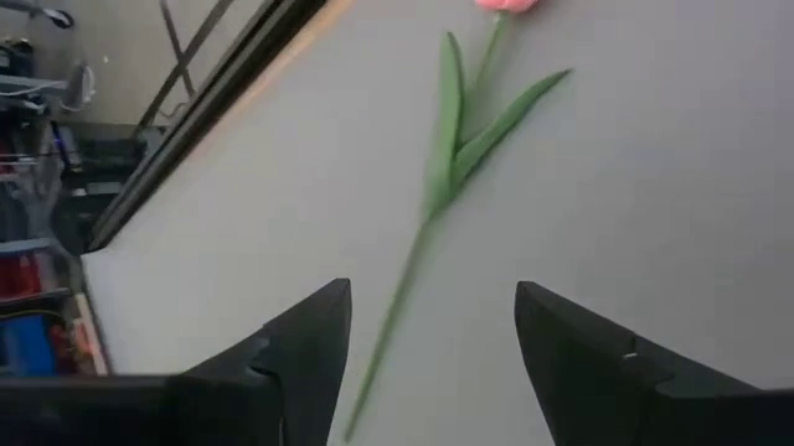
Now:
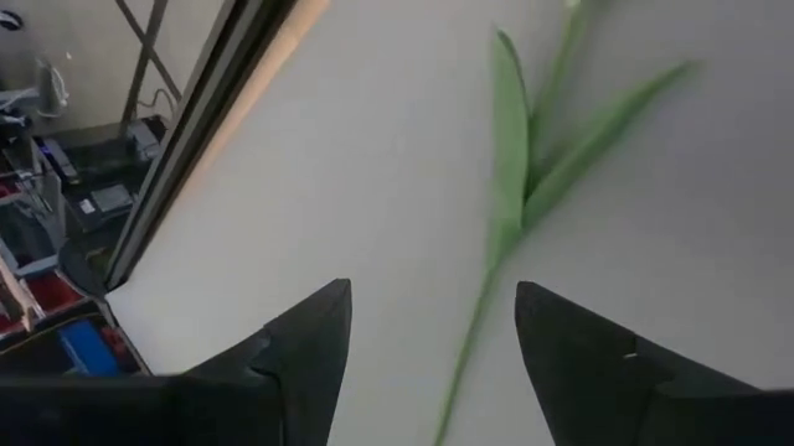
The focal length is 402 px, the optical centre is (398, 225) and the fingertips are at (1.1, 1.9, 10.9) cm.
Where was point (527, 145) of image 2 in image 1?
[456, 120]
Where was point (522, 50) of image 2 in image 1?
[464, 45]
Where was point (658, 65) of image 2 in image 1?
[549, 69]
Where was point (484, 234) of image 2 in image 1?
[421, 193]
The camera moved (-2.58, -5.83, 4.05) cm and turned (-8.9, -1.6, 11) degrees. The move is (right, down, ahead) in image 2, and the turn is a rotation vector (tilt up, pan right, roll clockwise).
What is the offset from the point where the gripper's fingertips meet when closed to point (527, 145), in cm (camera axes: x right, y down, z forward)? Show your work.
In image 1: (456, 120)
Lens distortion: small
With the camera's turn undone = (456, 120) rotated by (8.9, 1.6, -11) degrees = (442, 39)
Shift in y = 39 - 145 = -106 px
Pixels from centre = 39 - 225 = -186 px
Depth = (focal length * move down - pixels from centre * move ahead) / shift = (402 * (-5.83) - (-186) * 4.05) / (-106) = (-2343.66 - (-753.3)) / (-106) = -1590.36 / (-106) = 15.0 cm
Right of the camera = (x - centre x) * depth / focal length = (527 - 398) * 15.0 / 402 = 4.8 cm
Down from the camera = (y - centre y) * depth / focal length = (145 - 225) * 15.0 / 402 = -3.0 cm
From the fingertips = (right, down, depth) - fingertips = (4.8, -3.0, 15.0) - (1.1, 1.9, 10.9) = (3.7, -4.9, 4.1) cm
Would closing now pinch that exact spot? no
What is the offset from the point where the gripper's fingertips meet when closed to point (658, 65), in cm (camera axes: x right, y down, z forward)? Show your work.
In image 1: (549, 69)
Lens distortion: small
With the camera's turn undone = (549, 69) rotated by (8.9, 1.6, -11) degrees = (533, -41)
Shift in x = 533 - 658 = -125 px
Pixels from centre = 533 - 398 = 135 px
Depth = (focal length * move right - pixels from centre * move ahead) / shift = (402 * (-2.58) - 135 * 4.05) / (-125) = (-1037.16 - 546.75) / (-125) = -1583.91 / (-125) = 12.7 cm
Right of the camera ≈ 8.3 cm
Down from the camera ≈ -5.2 cm
From the fingertips = (right, down, depth) - fingertips = (8.3, -5.2, 12.7) - (1.1, 1.9, 10.9) = (7.2, -7.1, 1.8) cm
Would closing now pinch that exact spot? no
